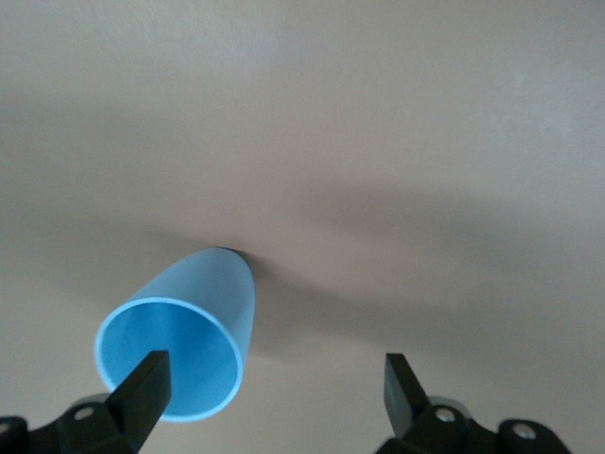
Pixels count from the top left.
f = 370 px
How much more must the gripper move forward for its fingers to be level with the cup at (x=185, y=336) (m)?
approximately 0.09 meters
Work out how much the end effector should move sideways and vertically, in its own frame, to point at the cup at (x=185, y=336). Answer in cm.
left: 7 centimeters and down: 3 centimeters
